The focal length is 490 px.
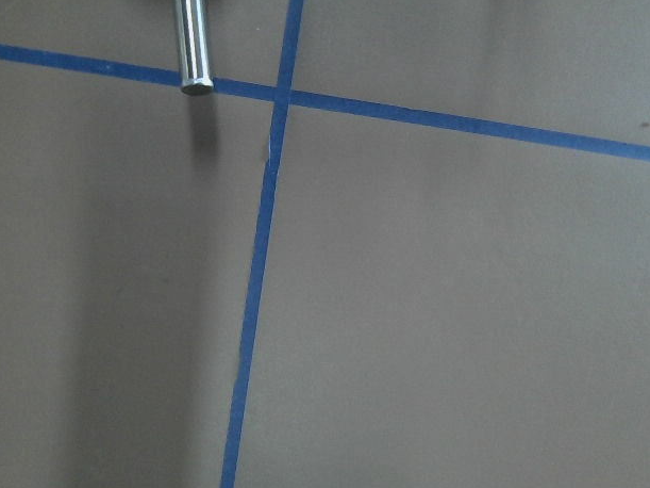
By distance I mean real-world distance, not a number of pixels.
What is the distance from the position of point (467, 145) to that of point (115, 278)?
10.35 inches

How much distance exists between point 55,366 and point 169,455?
101 mm

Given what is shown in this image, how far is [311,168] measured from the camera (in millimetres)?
342

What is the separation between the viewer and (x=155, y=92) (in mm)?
333

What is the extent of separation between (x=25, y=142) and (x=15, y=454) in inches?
8.57

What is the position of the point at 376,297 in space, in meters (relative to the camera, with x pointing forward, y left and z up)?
(0.351, -0.036, -0.038)

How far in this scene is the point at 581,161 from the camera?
353 millimetres

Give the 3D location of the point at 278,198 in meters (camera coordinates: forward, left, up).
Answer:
(0.343, 0.033, 0.032)

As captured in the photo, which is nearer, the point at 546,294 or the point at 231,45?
the point at 231,45

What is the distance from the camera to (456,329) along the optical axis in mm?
356

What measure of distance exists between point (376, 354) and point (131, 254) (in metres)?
0.186

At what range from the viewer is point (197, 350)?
346mm

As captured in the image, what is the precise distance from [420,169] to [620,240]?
0.156 metres

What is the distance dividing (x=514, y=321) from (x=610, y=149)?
0.463 feet

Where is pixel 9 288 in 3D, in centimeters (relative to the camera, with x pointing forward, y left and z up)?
(33.6, 21.7, -3.0)

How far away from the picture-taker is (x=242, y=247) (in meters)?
0.343

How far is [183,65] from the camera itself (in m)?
0.277

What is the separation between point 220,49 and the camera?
333 millimetres

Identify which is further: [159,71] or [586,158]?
[586,158]

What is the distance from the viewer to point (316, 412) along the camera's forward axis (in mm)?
355
